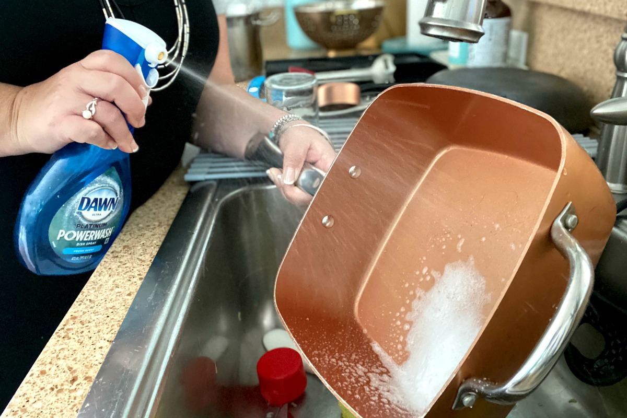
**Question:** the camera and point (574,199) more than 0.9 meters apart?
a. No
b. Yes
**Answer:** a

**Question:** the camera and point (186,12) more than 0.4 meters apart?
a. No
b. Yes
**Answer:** b

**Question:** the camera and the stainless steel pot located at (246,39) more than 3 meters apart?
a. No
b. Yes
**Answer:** a

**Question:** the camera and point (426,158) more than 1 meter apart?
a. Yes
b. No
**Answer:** b

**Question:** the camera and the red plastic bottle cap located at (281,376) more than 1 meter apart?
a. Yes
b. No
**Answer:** b

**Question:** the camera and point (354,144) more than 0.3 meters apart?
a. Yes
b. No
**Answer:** a

